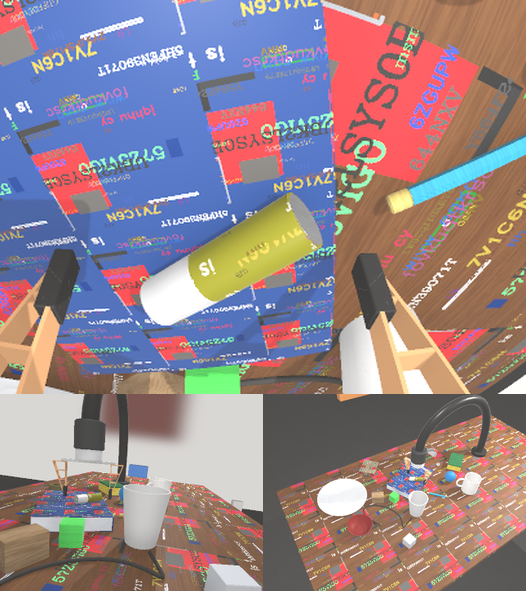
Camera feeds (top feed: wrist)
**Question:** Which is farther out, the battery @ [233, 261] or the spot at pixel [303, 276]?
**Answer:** The spot at pixel [303, 276]

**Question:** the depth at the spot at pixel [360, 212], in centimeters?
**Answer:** 18.6 cm

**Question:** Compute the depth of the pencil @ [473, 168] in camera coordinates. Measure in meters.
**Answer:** 0.166 m

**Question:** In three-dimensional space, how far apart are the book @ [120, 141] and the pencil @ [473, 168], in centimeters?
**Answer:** 15.6 cm

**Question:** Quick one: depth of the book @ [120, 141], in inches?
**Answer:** 4.3 in

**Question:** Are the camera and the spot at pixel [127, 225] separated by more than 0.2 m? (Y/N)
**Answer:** N

